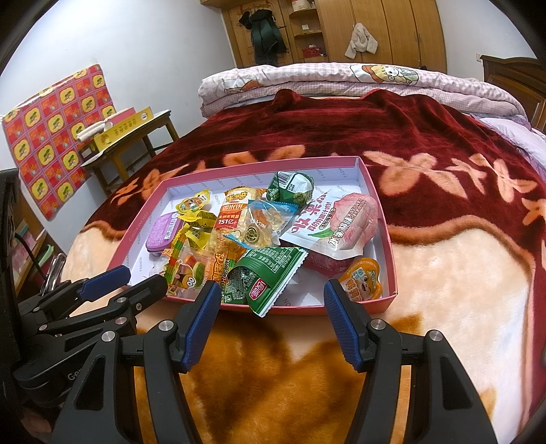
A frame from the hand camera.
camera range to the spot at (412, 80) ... 62 cm
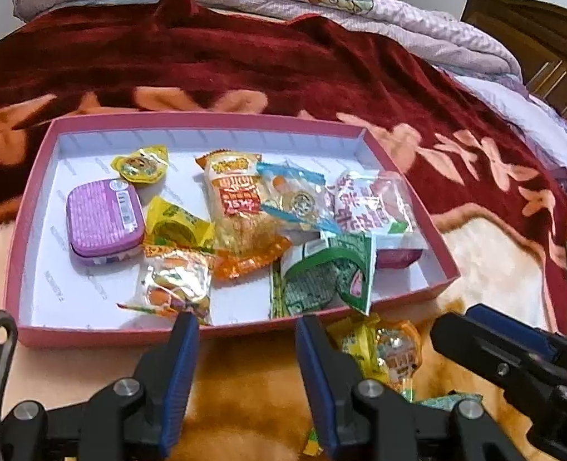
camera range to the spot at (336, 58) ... 62 cm
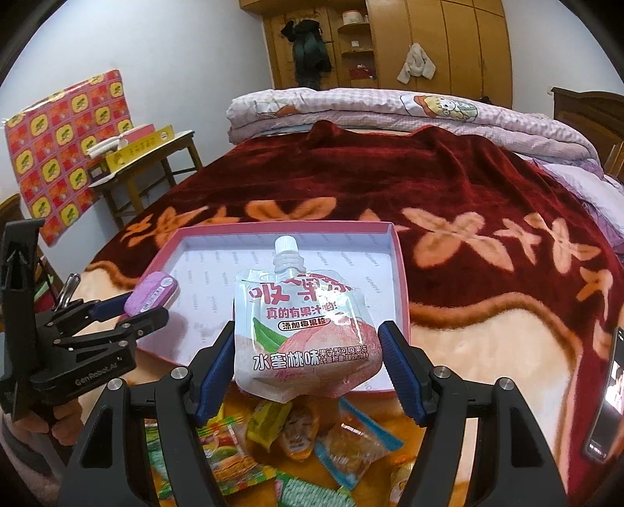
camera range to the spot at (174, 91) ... 129 cm
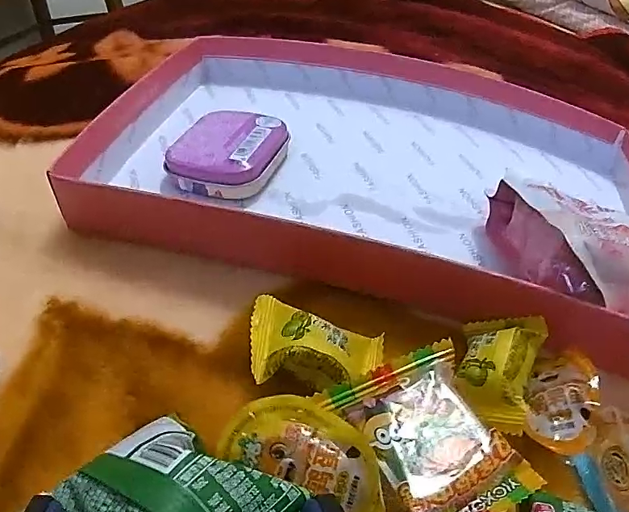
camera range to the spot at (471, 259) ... 20 cm
